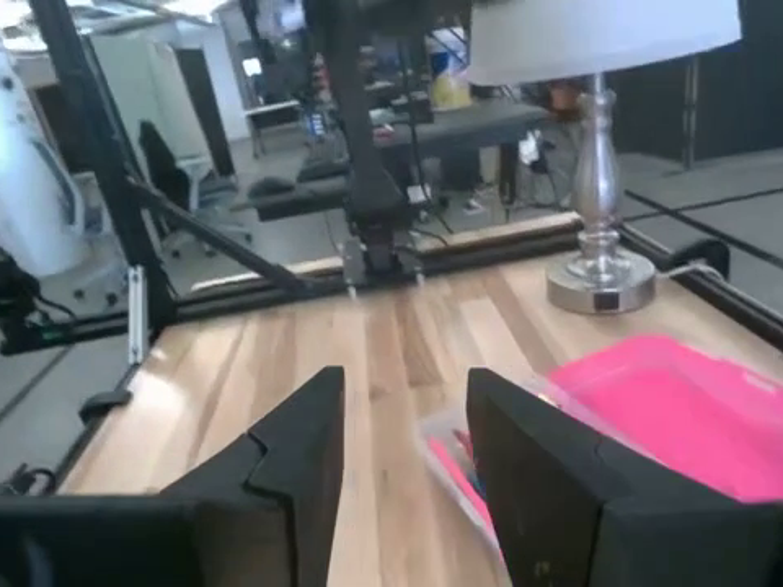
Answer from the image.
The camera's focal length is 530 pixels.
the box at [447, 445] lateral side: right
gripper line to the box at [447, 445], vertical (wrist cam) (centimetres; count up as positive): -22
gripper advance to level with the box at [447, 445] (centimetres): 28
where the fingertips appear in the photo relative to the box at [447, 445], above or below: above
